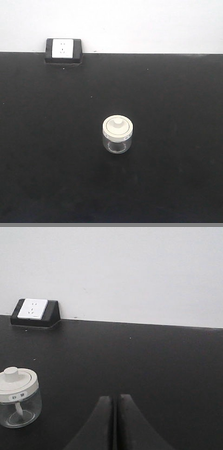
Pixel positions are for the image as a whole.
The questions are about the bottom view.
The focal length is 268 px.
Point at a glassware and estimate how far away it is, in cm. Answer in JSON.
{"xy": [14, 397], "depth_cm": 43.4}
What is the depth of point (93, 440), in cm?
8.1
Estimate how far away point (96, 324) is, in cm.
90.8
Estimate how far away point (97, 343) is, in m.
0.773
